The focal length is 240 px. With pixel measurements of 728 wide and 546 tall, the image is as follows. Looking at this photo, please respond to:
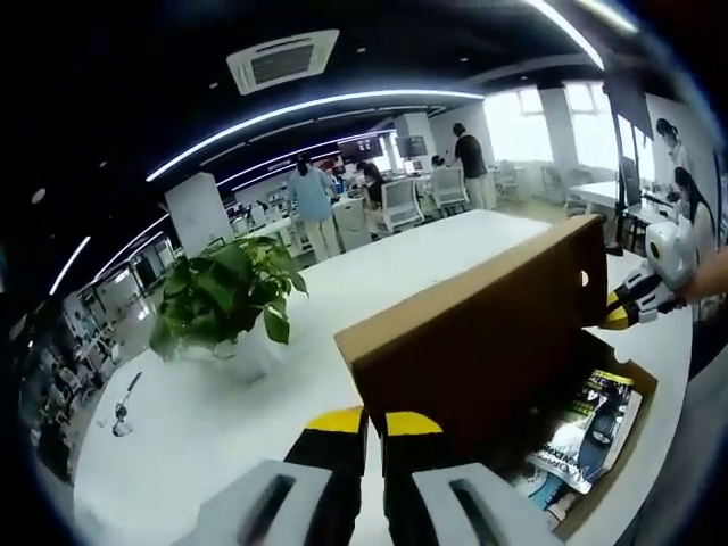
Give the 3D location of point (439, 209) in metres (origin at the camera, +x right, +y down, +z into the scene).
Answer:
(0.909, -1.233, 3.161)

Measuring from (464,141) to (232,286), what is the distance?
3523mm

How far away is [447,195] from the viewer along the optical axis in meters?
2.98

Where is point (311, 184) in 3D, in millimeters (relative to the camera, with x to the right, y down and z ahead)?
(-701, -1220, 2343)

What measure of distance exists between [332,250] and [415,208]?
3.618ft

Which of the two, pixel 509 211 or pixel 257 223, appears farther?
pixel 257 223

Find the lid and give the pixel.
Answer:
[478, 330]

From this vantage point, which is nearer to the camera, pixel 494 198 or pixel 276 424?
pixel 276 424

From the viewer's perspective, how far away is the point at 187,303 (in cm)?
32.2

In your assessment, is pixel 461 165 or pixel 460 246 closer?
pixel 460 246

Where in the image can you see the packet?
(580, 427)

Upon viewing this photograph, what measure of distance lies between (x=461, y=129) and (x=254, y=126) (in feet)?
11.52

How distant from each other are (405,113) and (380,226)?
13.347 feet

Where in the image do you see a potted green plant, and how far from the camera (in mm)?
[222, 290], 318 mm

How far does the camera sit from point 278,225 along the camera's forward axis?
2.96 metres

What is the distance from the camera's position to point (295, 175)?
7.547ft

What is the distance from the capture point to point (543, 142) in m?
2.85

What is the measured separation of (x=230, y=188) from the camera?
4569mm

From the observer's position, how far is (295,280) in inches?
19.90

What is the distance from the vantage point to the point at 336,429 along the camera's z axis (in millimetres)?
81

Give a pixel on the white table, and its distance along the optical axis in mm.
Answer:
(205, 421), 372 mm
